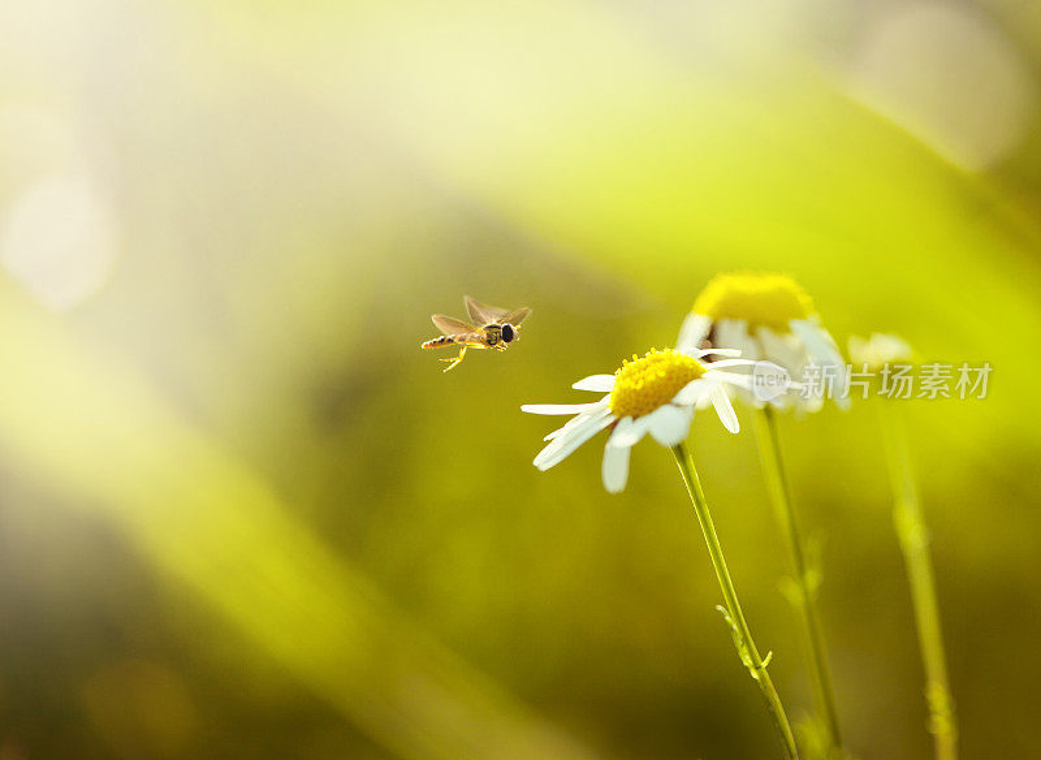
Input: What does the white petal @ column 824, row 355 measure across?
Output: 0.3 centimeters
Input: What's the end-to-end length of the yellow pollen disc @ column 755, row 299?
Output: 1.2 centimeters
Input: What's the biggest dimension of the white petal @ column 824, row 355?
Output: 1.0 centimeters
Input: checking depth order, the white petal @ column 824, row 355 or the white daisy flower @ column 643, row 406 nearer the camera?
[a] the white petal [b] the white daisy flower
Output: b
Input: What's the distance to the yellow pollen disc @ column 755, row 299 from the camera position?
[a] 19.2 centimeters [b] 5.9 centimeters [c] 10.6 centimeters
Output: c
Input: What's your best estimate of how long the white daisy flower @ column 643, row 406 is?
[a] 1.1 centimeters [b] 2.1 centimeters
Output: b
